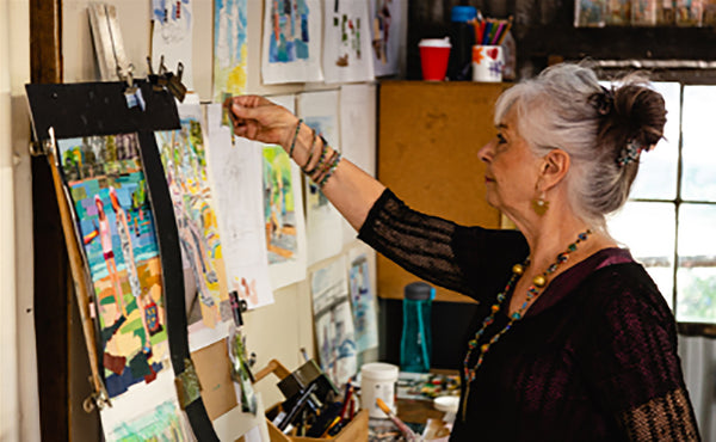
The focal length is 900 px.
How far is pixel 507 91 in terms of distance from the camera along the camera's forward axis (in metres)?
1.67

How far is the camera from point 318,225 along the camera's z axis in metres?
2.49

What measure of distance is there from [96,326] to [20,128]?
0.94ft

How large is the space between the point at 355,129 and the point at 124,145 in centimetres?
155

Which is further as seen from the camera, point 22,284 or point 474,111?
point 474,111

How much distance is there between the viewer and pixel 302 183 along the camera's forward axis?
2.39 m

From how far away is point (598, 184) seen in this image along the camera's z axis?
62.3 inches

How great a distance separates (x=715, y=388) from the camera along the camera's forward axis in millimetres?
3369

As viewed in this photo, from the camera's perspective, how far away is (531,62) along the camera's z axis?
129 inches

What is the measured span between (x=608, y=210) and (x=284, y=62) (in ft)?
2.99

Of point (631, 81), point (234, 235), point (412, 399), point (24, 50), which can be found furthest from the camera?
point (412, 399)

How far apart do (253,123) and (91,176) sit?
504mm

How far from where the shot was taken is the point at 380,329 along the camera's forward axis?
324 cm

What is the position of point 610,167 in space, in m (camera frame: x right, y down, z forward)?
(0.44, -0.09, 1.57)

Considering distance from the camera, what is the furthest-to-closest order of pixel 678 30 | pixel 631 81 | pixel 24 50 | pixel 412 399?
pixel 678 30 > pixel 412 399 > pixel 631 81 > pixel 24 50

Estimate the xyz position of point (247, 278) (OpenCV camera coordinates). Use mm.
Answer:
(-241, 126, 1971)

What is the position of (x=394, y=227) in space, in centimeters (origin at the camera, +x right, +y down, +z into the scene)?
(7, 1, 181)

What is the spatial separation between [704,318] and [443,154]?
120cm

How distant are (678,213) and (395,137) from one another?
1.11 meters

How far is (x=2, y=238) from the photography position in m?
1.19

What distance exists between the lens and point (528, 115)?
1620 mm

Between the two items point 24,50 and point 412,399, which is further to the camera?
point 412,399

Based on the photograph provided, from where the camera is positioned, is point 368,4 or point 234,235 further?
point 368,4
